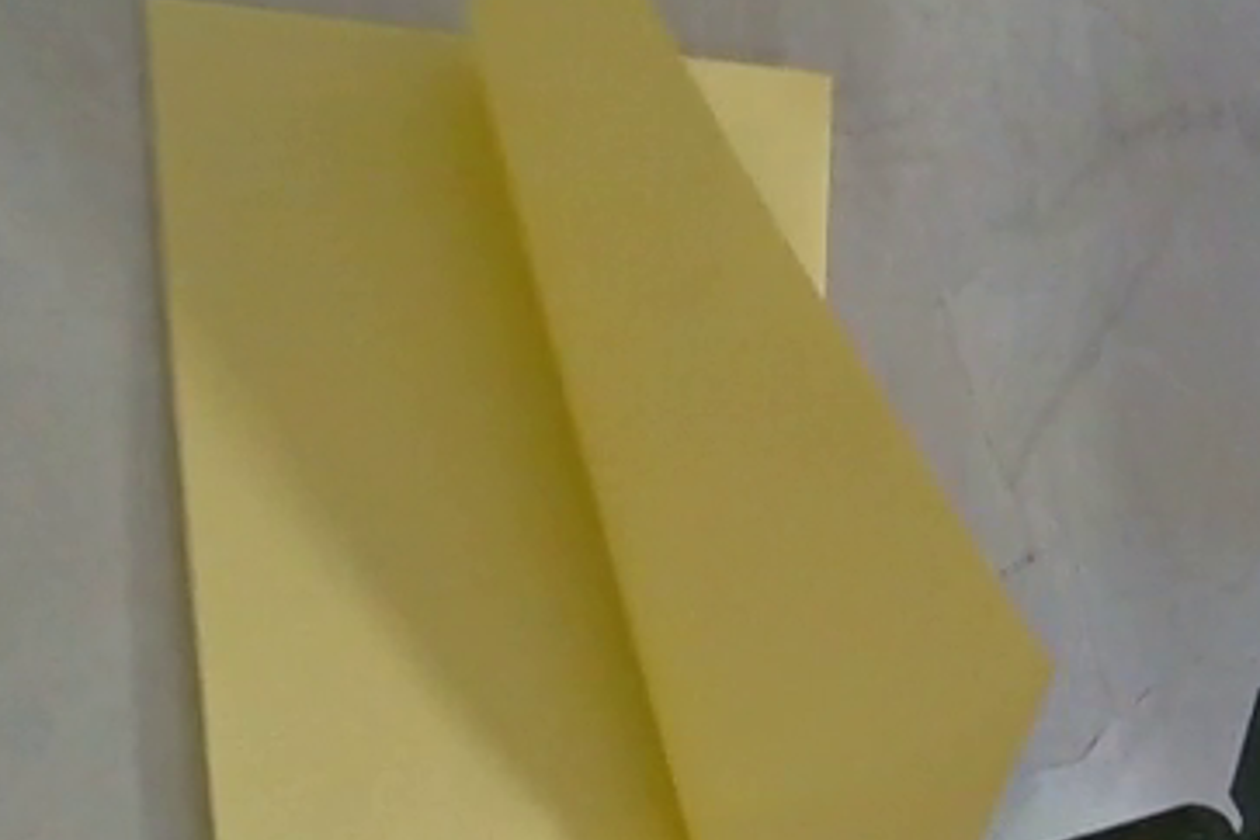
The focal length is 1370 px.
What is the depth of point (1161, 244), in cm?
27.8
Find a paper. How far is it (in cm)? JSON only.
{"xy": [501, 668], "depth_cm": 16.3}
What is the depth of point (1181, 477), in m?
0.301
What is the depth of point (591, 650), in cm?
17.2
